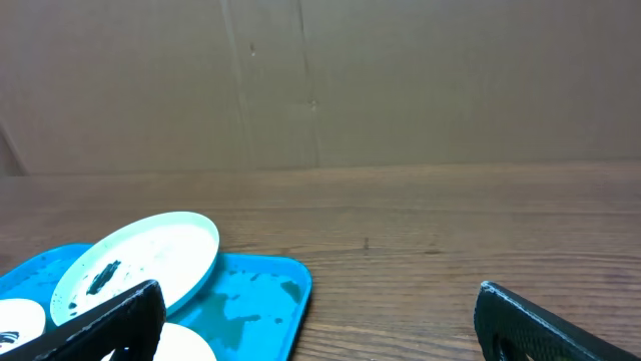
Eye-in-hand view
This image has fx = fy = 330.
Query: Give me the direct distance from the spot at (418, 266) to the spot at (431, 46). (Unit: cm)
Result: ~35.1 centimeters
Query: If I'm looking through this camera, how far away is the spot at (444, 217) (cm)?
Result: It's roughly 44.4 centimeters from the lens.
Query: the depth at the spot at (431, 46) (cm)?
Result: The depth is 51.7 centimeters.
